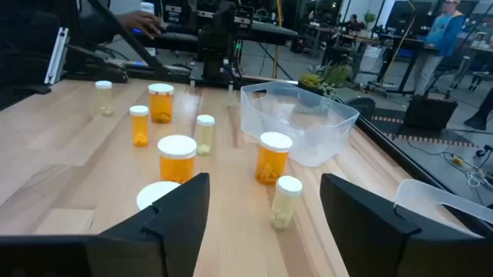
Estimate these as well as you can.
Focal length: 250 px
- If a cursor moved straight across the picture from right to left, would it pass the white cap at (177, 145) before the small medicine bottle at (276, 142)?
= no
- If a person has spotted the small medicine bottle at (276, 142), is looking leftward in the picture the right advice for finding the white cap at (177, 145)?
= yes
